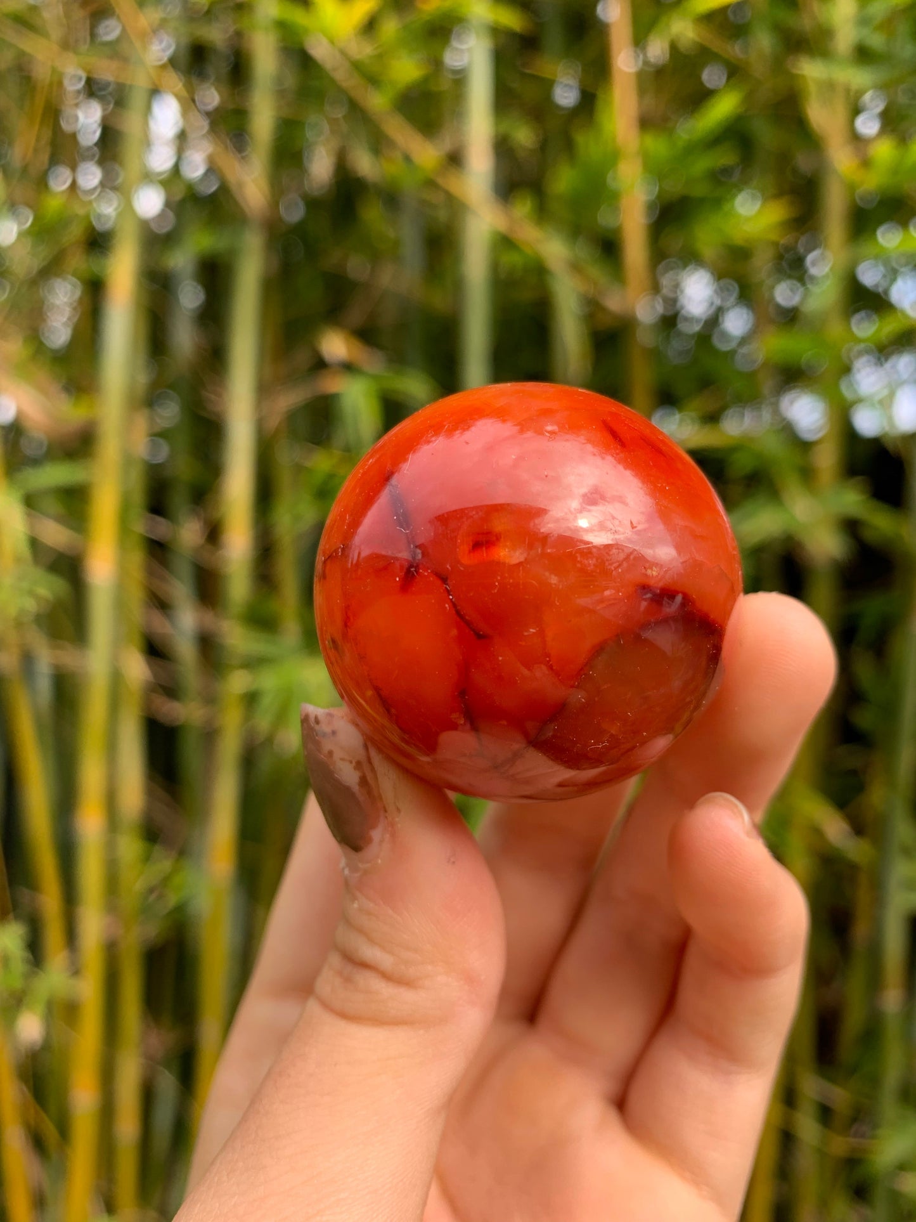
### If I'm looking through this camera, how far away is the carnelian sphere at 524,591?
12.8 centimetres

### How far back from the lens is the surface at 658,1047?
19.2 centimetres

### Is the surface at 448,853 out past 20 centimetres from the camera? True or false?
False

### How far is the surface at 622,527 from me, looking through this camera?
12.9 centimetres

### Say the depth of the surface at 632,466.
13.3 centimetres

